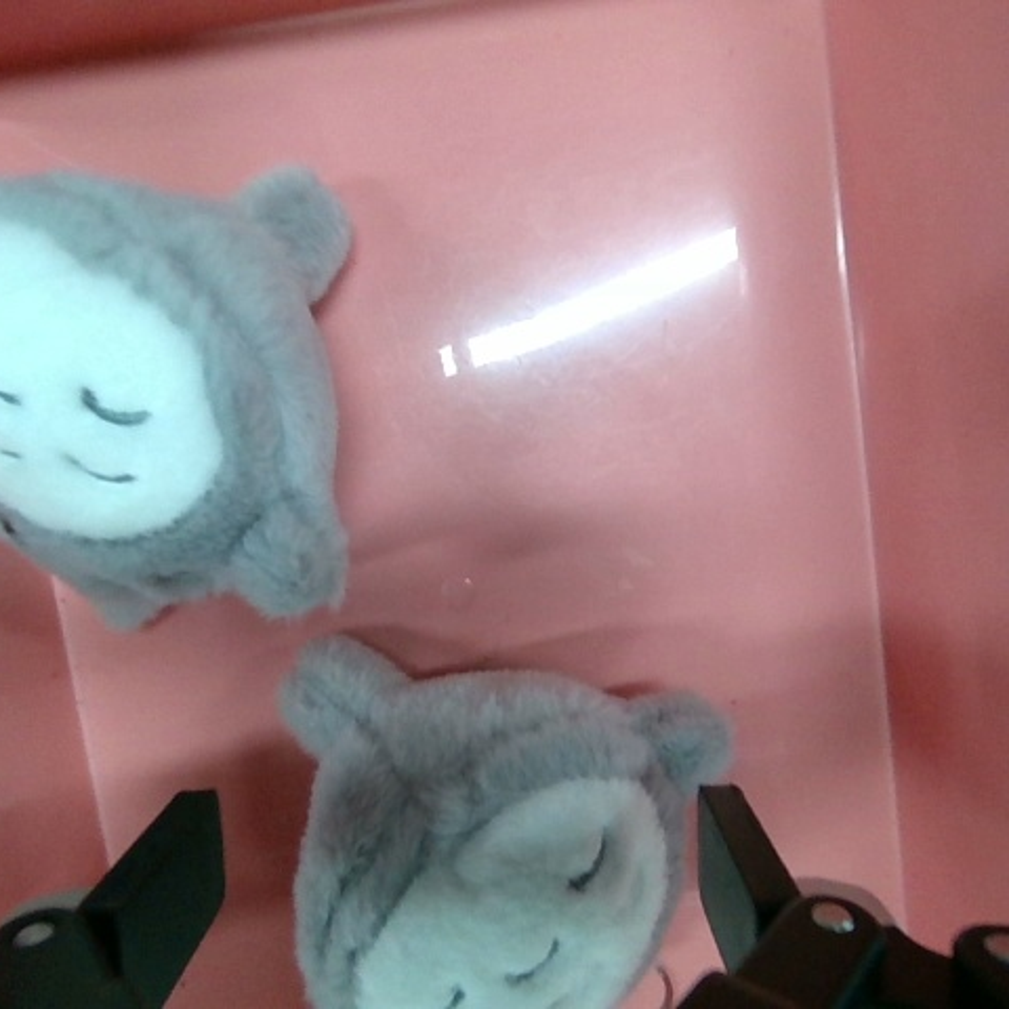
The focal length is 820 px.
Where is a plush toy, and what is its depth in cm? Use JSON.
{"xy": [497, 831], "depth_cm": 15.0}
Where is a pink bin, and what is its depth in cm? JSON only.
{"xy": [848, 488], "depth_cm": 20.9}
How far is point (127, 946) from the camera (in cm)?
11.4
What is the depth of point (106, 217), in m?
0.14
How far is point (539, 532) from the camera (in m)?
0.21
